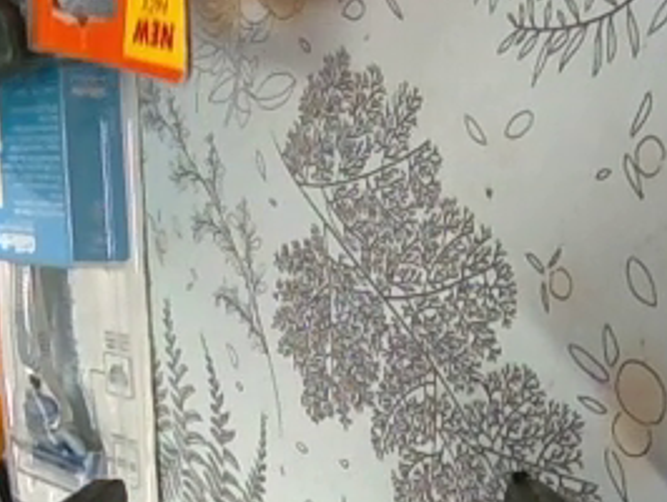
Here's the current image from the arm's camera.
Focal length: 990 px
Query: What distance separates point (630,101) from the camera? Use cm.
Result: Approx. 15.8 cm.
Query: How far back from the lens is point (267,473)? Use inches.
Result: Approx. 10.9 in.
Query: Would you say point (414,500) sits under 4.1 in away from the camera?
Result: No.
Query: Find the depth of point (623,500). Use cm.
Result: Approx. 16.3 cm.
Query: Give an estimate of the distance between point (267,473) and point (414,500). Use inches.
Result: Approx. 2.9 in.
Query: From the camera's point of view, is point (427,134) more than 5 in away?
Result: Yes.
